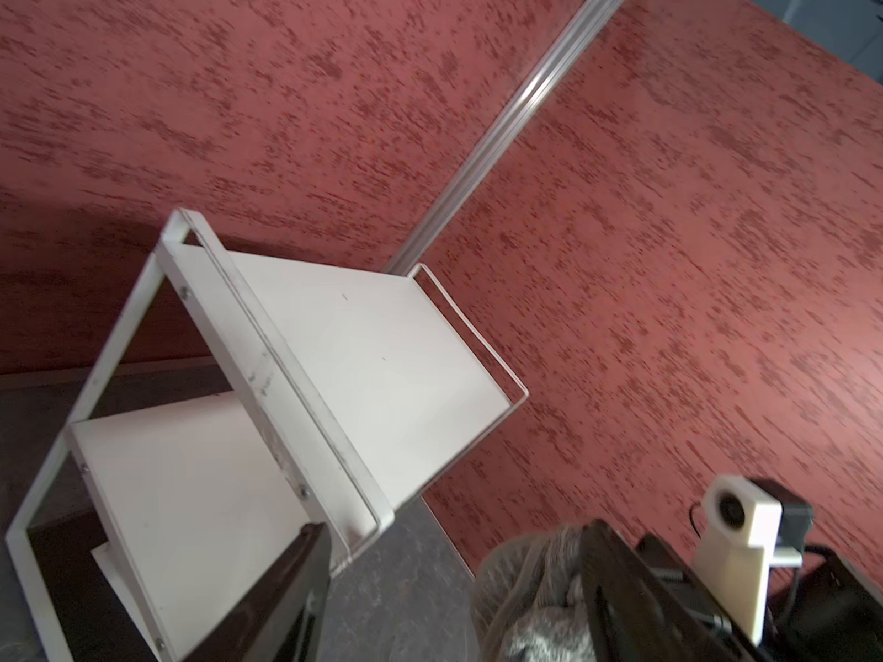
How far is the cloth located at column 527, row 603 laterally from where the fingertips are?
1.7 in right.

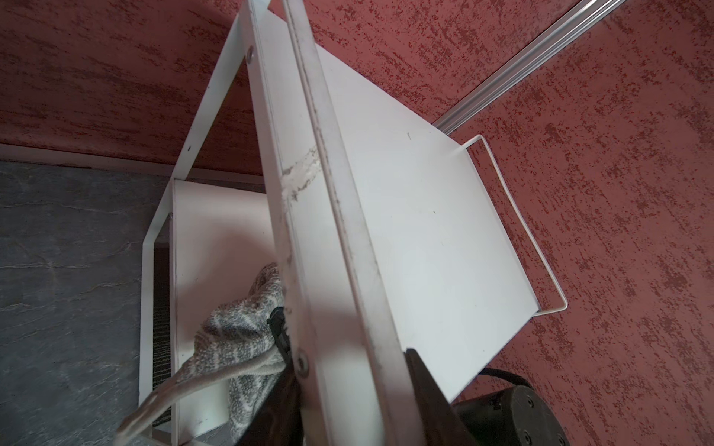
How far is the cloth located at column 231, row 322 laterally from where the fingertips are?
3.8 in left.

